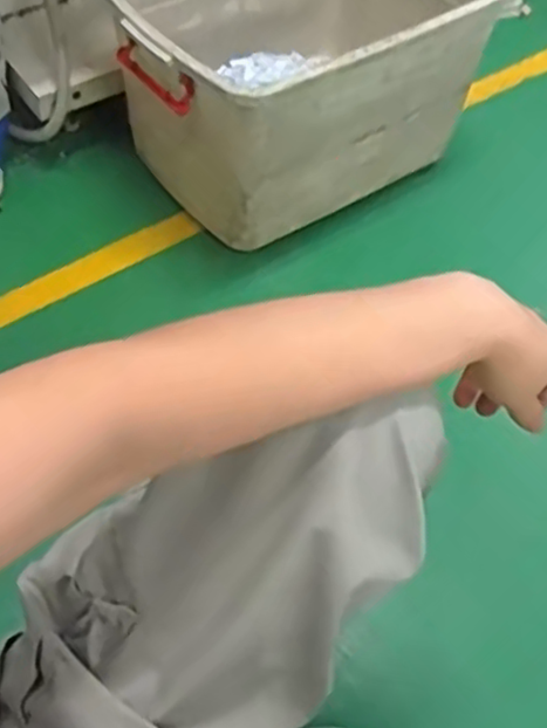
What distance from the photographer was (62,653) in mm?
452

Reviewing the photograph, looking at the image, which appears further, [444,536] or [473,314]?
[444,536]

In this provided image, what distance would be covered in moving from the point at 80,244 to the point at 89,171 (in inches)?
4.98

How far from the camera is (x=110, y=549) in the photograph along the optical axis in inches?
18.36

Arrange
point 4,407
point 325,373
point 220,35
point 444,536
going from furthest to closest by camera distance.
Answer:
point 220,35 → point 444,536 → point 325,373 → point 4,407

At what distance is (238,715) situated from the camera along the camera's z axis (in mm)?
469

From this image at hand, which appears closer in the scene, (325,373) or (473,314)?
(325,373)

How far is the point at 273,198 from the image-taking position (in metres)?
1.134

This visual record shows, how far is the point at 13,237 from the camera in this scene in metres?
1.279

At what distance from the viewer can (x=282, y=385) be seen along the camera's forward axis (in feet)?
1.224

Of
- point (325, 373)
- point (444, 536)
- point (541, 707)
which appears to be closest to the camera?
point (325, 373)

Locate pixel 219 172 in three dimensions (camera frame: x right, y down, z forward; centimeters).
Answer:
(-7.5, -26.8, 108.8)

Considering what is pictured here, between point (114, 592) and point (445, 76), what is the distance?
3.265 ft

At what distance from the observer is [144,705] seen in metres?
0.439

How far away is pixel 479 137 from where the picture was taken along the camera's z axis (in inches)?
58.80

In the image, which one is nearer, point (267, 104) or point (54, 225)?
point (267, 104)

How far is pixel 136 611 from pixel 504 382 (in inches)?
9.91

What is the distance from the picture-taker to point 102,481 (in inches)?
13.66

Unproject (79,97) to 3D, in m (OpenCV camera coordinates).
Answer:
(-0.314, -0.432, 1.228)

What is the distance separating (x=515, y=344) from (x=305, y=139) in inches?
26.60

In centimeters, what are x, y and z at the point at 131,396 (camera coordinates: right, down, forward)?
(-5.9, 1.2, 33.2)

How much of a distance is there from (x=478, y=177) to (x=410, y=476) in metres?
1.082

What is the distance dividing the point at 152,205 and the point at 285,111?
1.286 feet
